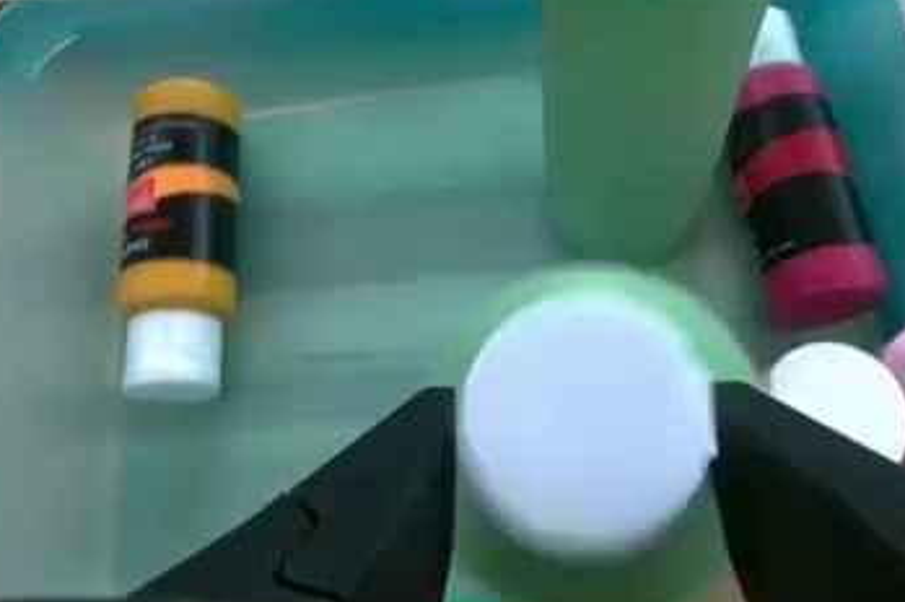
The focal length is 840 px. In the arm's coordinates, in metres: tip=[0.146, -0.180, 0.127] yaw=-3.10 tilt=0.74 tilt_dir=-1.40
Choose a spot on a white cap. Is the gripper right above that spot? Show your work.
White cap: pixel (584, 439)
Spot straight below the gripper: (598, 413)
Offset right in the picture ≈ -0.001 m
Offset up in the picture ≈ -0.005 m
Picture right, in the arm's axes = (cos(yaw), sin(yaw)) = (cos(-3.10), sin(-3.10)) = (-0.999, -0.042)
Picture up, in the arm's axes = (-sin(yaw), cos(yaw)) = (0.042, -0.999)
Move = offset right * picture right + offset up * picture up = -0.001 * (-0.999, -0.042) + (-0.005) * (0.042, -0.999) = (0.001, 0.005) m
New position = tip + move = (0.146, -0.180) + (0.001, 0.005) = (0.147, -0.175) m
Length of the move = sqrt(0.001^2 + 0.005^2) = 0.005 m
Lined up (within 0.02 m)? 0.005 < 0.02, so yes
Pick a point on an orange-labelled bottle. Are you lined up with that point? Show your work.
Orange-labelled bottle: pixel (185, 128)
Spot straight below the gripper: (598, 413)
Offset right in the picture ≈ -0.134 m
Offset up in the picture ≈ 0.121 m
Picture right, in the arm's axes = (cos(yaw), sin(yaw)) = (cos(-3.10), sin(-3.10)) = (-0.999, -0.042)
Picture up, in the arm's axes = (-sin(yaw), cos(yaw)) = (0.042, -0.999)
Move = offset right * picture right + offset up * picture up = -0.134 * (-0.999, -0.042) + 0.121 * (0.042, -0.999) = (0.139, -0.115) m
New position = tip + move = (0.146, -0.180) + (0.139, -0.115) = (0.285, -0.295) m
Length of the move = sqrt(0.139^2 + (-0.115)^2) = 0.180 m
Lined up (within 0.02 m)? 0.180 >= 0.02, so no
